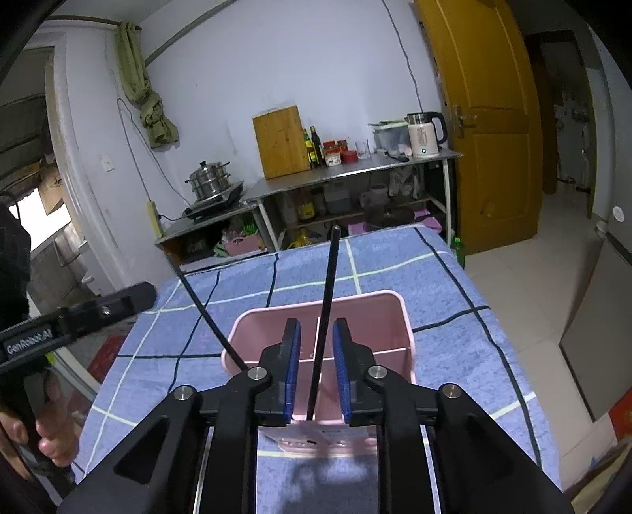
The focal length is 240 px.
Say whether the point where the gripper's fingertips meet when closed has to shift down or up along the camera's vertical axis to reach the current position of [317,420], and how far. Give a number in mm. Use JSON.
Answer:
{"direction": "down", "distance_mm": 71}

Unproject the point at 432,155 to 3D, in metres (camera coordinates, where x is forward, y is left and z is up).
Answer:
(1.012, -0.583, 0.546)

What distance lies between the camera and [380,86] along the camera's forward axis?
119.1 cm

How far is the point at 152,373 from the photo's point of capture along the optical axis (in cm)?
35.4

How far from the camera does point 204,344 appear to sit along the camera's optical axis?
0.395 metres

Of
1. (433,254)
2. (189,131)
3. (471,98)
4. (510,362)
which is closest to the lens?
(510,362)

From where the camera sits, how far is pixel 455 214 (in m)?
1.322

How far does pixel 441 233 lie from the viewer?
1.292 meters

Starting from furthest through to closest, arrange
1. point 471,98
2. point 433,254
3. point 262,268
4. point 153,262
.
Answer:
1. point 153,262
2. point 471,98
3. point 262,268
4. point 433,254

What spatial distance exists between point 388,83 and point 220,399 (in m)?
1.712

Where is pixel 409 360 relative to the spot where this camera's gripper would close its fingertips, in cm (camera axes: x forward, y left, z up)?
(2.4, -6.6, -3.0)

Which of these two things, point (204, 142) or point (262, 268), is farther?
point (204, 142)

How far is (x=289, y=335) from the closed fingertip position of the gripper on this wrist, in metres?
0.030

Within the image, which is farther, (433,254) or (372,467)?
(433,254)

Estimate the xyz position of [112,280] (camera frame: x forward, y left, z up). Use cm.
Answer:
(108.2, 120.7, -8.7)

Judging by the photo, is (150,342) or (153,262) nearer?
(150,342)

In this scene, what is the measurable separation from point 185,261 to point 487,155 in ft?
6.589

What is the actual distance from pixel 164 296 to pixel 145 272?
831 millimetres

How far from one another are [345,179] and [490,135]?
0.983 metres

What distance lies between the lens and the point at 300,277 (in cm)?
49.0

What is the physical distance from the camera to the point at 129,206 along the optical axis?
1.084 metres

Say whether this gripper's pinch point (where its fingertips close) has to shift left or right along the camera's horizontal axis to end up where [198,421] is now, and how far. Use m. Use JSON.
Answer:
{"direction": "left", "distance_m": 0.038}

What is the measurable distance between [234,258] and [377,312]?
4.070 ft

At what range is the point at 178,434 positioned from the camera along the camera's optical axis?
4.8 centimetres

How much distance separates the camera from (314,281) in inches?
18.50

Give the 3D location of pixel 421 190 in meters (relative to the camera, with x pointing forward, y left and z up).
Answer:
(1.443, -0.708, 0.501)

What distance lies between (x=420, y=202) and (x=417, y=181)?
0.139 metres
